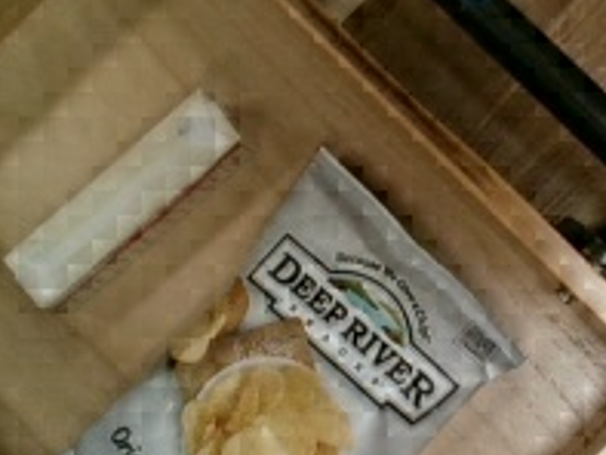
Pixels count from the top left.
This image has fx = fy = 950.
> What is the depth value of the small white packet @ (118,195)? Answer in cm. Reply in plain English.
Roughly 43.7 centimetres from the viewpoint.
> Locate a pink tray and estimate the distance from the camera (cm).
I don't see the pink tray anywhere in the frame.
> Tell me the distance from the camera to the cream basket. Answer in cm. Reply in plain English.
I'd need a view that shows the cream basket, and this one doesn't.
> Any drawer in view? True or false?
True
> how far the spot at (561,142) from the spot at (179,13)
Answer in cm. Reply in plain English.
Best guess: 19.5 centimetres.
> Point to the handle, then give the depth in cm.
(604,127), 36.7 centimetres
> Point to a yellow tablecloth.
The camera can't see the yellow tablecloth from here.
